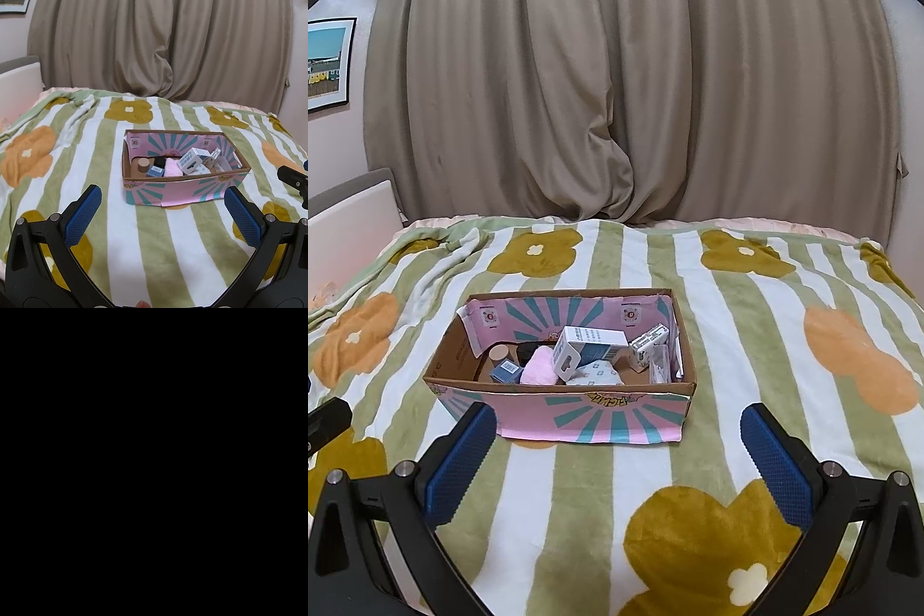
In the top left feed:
Prompt: i need the depth for the box at (185, 176)
Response: 11.4in

Prompt: How much distance separates the camera from the spot at pixel (156, 169)?
Response: 15.0in

Prompt: Looking at this photo, what's the depth of the spot at pixel (226, 144)?
Response: 16.6in

Prompt: Work out how far the spot at pixel (153, 101) is from the camera's viewpoint.
Response: 32.7in

Prompt: Assess if the spot at pixel (217, 87) is at a larger distance from the camera than the spot at pixel (122, 172).
Response: yes

Prompt: Please tell me the depth of the spot at pixel (153, 246) as seen from the camera.
Response: 10.5in

Prompt: what depth is the spot at pixel (225, 246) at
Response: 9.8in

